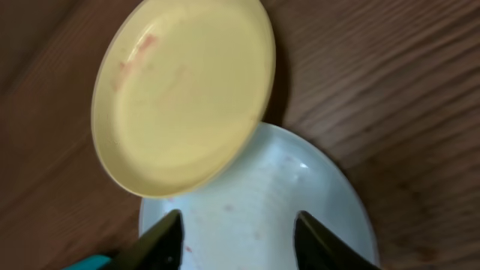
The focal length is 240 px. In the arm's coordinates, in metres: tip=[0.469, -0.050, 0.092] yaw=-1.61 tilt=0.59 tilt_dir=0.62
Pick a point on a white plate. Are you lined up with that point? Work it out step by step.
White plate: at (282, 179)
Spot straight below the gripper: (284, 184)
Gap right in the image ≈ -0.002 m
Gap up in the image ≈ 0.004 m
Image right, in the arm's axes = (cos(yaw), sin(yaw)) = (cos(-1.61), sin(-1.61)) = (-0.039, -0.999)
Image up, in the arm's axes = (-sin(yaw), cos(yaw)) = (0.999, -0.039)
Move = gap right × image right + gap up × image up = -0.002 × (-0.039, -0.999) + 0.004 × (0.999, -0.039) = (0.004, 0.002) m
Target = tip + move = (0.469, -0.050) + (0.004, 0.002) = (0.473, -0.048) m
Distance to move = √(0.004² + 0.002²) = 0.004 m
Lined up (within 0.02 m)? 0.004 < 0.02, so yes
